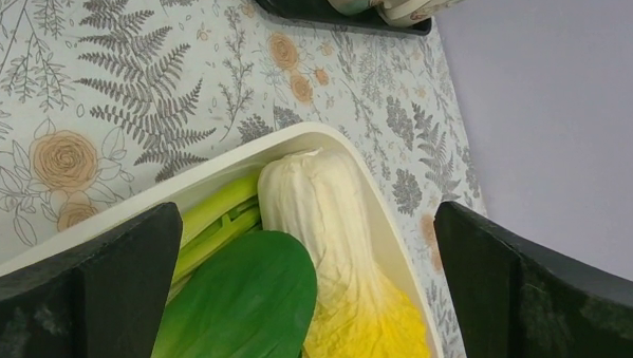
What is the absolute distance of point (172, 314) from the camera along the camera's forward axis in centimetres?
25.7

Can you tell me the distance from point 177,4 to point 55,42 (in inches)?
4.30

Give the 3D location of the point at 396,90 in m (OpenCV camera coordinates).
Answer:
(0.105, -0.116, 0.593)

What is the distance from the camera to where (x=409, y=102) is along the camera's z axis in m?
0.611

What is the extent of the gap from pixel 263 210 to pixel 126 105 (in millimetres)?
124

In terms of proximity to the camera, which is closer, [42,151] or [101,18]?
[42,151]

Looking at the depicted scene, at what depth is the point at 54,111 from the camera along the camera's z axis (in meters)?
0.285

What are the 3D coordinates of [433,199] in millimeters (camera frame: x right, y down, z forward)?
(154, 26, 606)

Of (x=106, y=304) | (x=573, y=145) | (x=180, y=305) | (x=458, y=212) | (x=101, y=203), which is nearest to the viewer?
(x=106, y=304)

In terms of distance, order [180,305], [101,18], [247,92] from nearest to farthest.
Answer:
[180,305]
[101,18]
[247,92]

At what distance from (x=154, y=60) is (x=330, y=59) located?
0.216 meters

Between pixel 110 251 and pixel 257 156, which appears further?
pixel 257 156

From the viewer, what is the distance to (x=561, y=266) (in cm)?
9.1

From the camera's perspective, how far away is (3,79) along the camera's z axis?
0.267 meters

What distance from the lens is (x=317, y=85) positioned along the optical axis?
0.478 meters

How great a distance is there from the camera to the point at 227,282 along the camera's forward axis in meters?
0.269

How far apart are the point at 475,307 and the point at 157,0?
0.339m

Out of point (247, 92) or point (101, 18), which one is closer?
point (101, 18)

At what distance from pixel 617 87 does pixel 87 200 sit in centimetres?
62.1

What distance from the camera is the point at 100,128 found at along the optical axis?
1.001 ft

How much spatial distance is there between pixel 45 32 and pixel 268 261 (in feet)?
0.682

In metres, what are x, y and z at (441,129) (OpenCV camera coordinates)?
(0.180, -0.072, 0.659)

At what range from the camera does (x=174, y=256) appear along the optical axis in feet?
0.474
